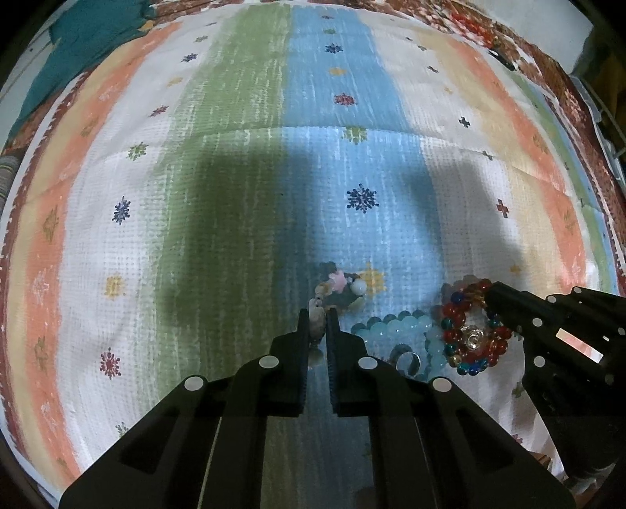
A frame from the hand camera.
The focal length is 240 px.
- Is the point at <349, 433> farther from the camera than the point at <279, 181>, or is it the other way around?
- the point at <279, 181>
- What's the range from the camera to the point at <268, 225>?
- 153 mm
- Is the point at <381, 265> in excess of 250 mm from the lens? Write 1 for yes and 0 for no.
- 0
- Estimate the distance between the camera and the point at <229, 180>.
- 157 mm
